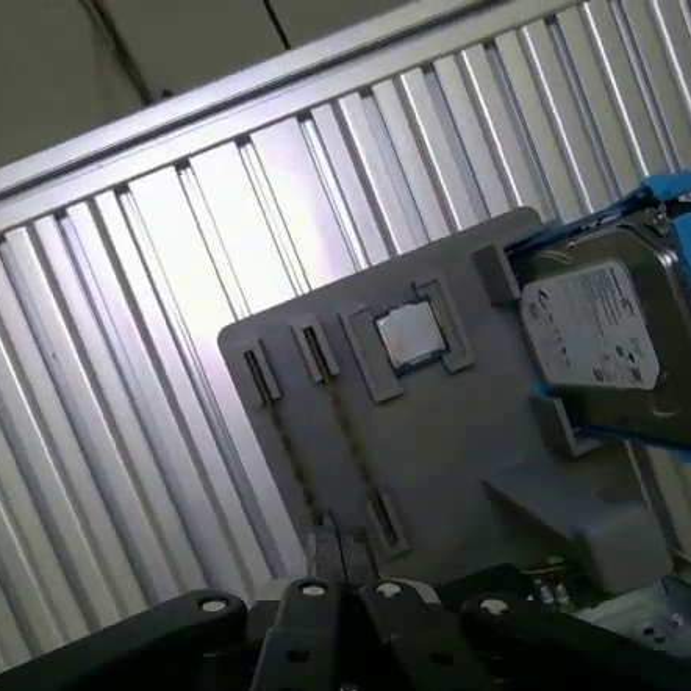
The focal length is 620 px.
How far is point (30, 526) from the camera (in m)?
0.375
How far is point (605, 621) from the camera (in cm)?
37.2
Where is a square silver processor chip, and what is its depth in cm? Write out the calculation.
Position in the image: (410, 335)
Endpoints: (400, 307), (422, 362)
Apparent size = √((422 − 400)² + (362 − 307)²) = 59 px
Actual size ≈ 3.4 cm
Distance from the camera = focal length × actual size / apparent size = 620 × 3.4 / 59 = 35.7 cm
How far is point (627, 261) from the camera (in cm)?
24.4
